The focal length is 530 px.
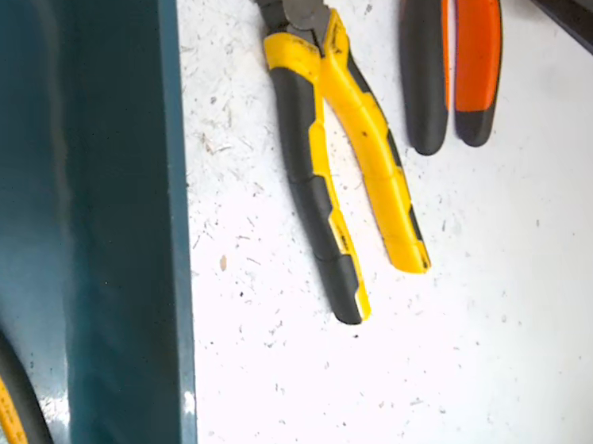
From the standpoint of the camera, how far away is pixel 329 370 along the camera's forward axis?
27.1cm

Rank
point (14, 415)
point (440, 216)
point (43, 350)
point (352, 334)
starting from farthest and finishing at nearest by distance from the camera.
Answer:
point (440, 216) > point (352, 334) > point (43, 350) > point (14, 415)

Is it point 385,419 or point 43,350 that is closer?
point 43,350

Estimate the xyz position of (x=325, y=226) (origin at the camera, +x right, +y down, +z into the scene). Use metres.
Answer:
(0.009, 0.001, 0.241)

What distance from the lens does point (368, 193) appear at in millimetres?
273

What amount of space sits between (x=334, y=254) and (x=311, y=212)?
20 millimetres

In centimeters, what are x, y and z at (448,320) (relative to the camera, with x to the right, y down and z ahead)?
(7.2, 4.7, 32.1)

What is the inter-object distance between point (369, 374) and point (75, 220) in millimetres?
170

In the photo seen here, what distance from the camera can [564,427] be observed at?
399 millimetres

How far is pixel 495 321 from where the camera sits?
1.136ft

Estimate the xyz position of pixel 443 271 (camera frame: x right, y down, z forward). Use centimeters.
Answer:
(6.9, 2.3, 31.5)

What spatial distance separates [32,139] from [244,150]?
0.300 ft

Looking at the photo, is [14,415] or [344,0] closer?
[14,415]

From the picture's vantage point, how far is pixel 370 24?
0.267 meters

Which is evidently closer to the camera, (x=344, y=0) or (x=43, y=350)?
(x=43, y=350)

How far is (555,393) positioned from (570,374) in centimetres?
1.6

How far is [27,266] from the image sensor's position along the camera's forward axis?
17.0cm

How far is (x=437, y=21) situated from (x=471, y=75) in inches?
1.38

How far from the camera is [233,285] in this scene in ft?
0.760

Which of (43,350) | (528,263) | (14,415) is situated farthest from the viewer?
(528,263)

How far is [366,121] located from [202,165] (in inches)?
2.97

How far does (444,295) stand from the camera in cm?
31.8

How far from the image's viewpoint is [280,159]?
24.1 cm
